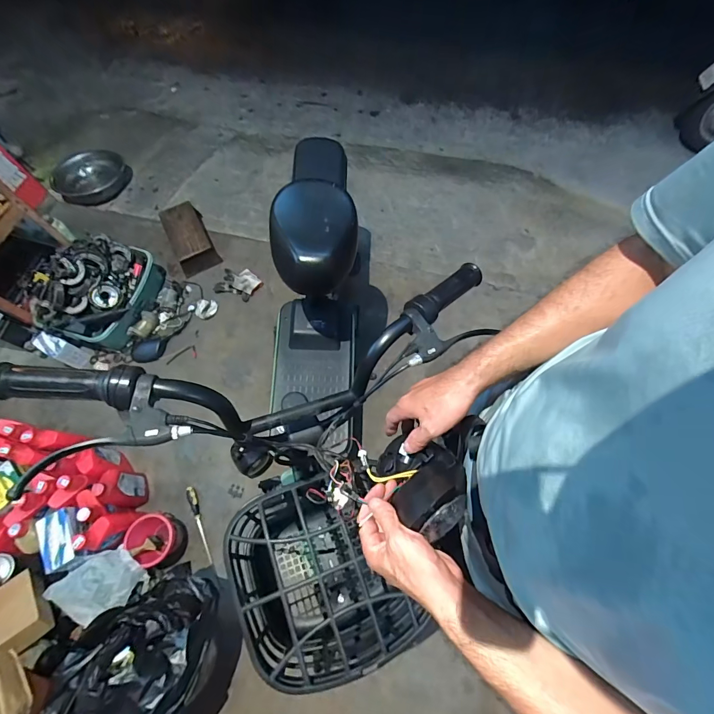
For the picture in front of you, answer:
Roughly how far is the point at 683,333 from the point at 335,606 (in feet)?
2.670

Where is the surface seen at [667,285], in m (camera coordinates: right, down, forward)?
(0.185, -0.042, 0.221)

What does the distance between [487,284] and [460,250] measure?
262 mm

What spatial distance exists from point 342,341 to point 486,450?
3.244ft

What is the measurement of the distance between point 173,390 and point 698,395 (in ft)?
1.442

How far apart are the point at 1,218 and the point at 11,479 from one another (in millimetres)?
937

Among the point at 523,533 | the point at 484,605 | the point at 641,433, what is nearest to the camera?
the point at 641,433

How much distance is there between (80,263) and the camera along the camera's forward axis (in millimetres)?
1494

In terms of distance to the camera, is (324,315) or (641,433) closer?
(641,433)

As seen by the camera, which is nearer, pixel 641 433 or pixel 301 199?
pixel 641 433

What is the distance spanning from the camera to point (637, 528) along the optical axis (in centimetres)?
20.3

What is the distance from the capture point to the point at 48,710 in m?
0.866

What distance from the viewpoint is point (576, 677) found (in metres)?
0.305

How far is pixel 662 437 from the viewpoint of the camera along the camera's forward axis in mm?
198

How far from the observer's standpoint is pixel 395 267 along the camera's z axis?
71.84 inches

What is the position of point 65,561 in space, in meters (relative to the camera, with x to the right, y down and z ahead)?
(-0.881, 0.617, 1.123)

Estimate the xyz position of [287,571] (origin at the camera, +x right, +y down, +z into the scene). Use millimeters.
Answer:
(-151, 463, 804)

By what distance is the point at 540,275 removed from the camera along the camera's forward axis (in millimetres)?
1810

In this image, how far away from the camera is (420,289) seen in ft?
5.666

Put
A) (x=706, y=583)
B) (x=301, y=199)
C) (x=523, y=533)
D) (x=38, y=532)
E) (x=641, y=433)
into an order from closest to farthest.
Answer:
(x=706, y=583)
(x=641, y=433)
(x=523, y=533)
(x=301, y=199)
(x=38, y=532)

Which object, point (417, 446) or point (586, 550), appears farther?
point (417, 446)

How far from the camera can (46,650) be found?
1.060m

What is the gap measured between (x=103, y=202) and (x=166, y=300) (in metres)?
0.989
